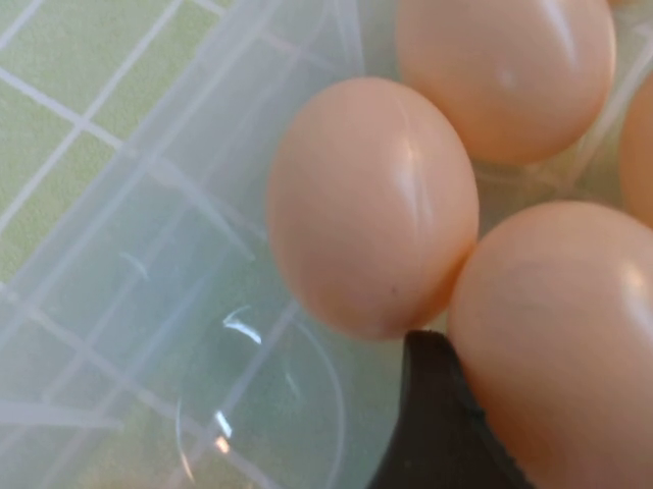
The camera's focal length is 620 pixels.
Please verify whether the lens is less than 5 cm from the pale orange-tan egg at (372, 204). Reply YES or NO.

NO.

the depth at point (151, 447)? Tell me briefly.

14.8 cm, roughly.

